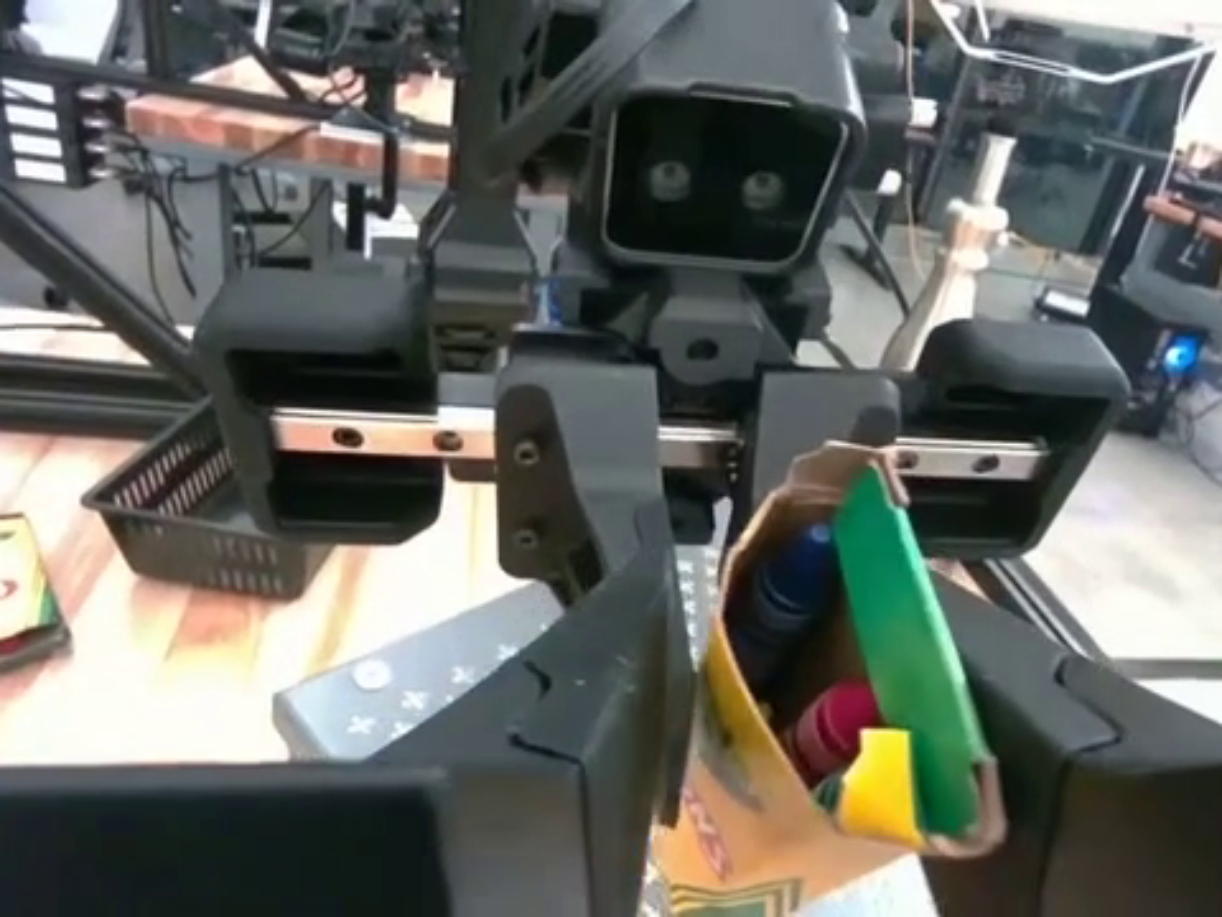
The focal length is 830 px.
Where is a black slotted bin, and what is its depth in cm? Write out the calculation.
Pixel: (207, 546)
Edges: (138, 451), (266, 597)
Apparent size = √((266 − 138)² + (597 − 451)²) = 194 px
Actual size ≈ 10.7 cm
Distance from the camera = focal length × actual size ÷ apparent size = 830 × 10.7 ÷ 194 = 45.8 cm
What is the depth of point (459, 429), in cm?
17.0
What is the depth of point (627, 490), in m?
0.153
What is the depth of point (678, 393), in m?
0.177
